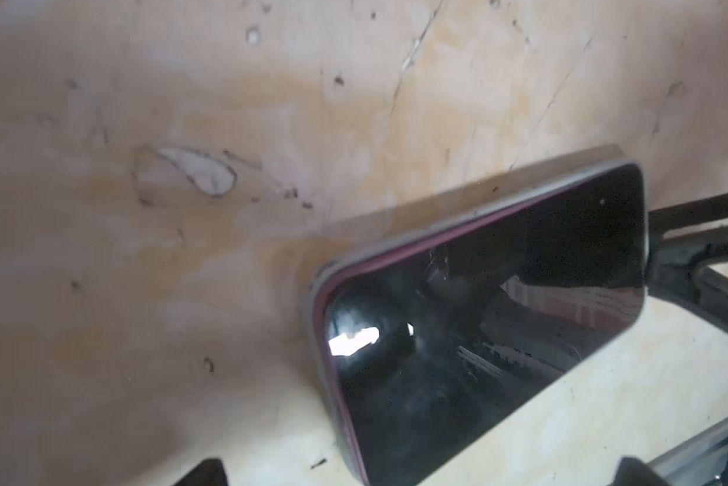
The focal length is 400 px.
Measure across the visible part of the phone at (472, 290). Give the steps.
Actual size ≈ 8.4 cm
Endpoints: (409, 204), (545, 388)
Apparent size = √((545 − 409)² + (388 − 204)²) = 229 px
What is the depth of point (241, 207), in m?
0.101
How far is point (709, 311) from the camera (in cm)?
12.5
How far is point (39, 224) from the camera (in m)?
0.082
